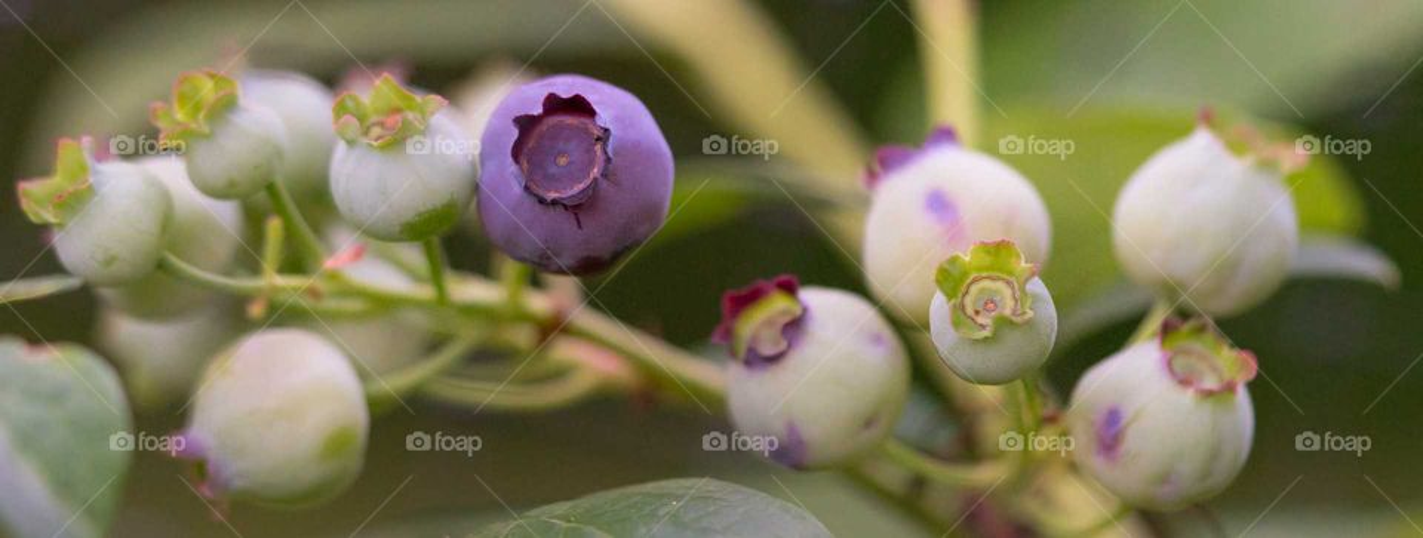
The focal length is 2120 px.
Distance of the berry calyx crown near [384, 113] from the lens (mm)? Number only. 141
Find the distance between the pink-tinged berry crown near [562, 150] and the camera. [mm] Number only. 136
The ripe purple blueberry near [572, 174]: less than 80 millimetres from camera? no
What's the depth to the cluster of unripe berries near [598, 214] (mm)? Number only. 138
